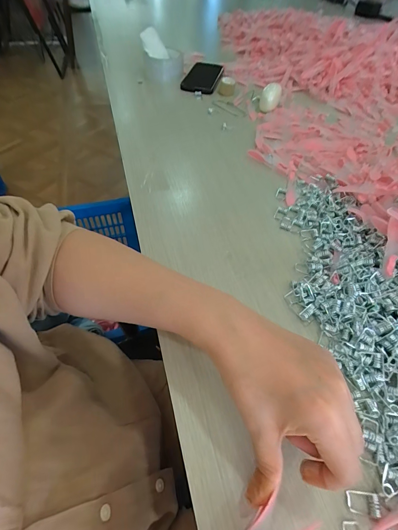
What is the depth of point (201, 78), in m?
0.627
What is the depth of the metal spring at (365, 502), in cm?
20.7
